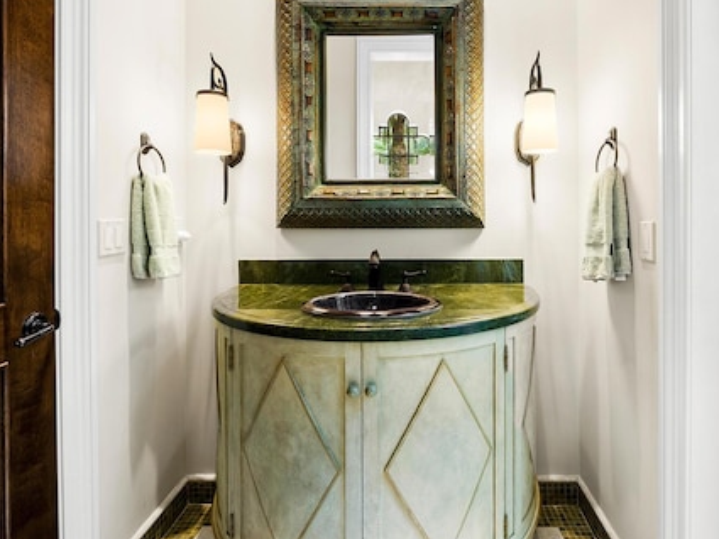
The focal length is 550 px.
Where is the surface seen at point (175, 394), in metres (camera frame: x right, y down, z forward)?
(-0.72, 0.50, 2.20)

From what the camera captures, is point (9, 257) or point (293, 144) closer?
point (9, 257)

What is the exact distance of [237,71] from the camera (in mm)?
2257

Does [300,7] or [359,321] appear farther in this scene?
[300,7]

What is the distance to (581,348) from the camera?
2116mm

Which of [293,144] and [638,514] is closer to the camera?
[638,514]

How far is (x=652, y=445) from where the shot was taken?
145cm

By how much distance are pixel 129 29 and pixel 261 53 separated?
1.77 feet

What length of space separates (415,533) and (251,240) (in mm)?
1313

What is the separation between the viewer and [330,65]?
223cm

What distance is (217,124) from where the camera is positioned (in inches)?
81.1

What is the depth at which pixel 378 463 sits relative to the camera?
1373 millimetres

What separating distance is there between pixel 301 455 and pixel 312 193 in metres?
1.12

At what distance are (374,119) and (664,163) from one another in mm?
1174

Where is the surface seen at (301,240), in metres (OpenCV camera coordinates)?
(-0.23, -0.11, 2.25)

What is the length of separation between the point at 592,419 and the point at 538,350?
335 mm

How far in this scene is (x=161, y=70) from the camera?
2.07 meters

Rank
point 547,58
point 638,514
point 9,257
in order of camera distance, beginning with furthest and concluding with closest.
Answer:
point 547,58 > point 638,514 > point 9,257

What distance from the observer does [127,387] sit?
1.83m

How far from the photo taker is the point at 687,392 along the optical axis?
1229 millimetres

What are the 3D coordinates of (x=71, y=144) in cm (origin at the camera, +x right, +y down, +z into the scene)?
(-72, -31, 147)

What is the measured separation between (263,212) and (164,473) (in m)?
1.07

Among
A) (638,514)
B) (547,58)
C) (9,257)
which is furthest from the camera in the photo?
(547,58)
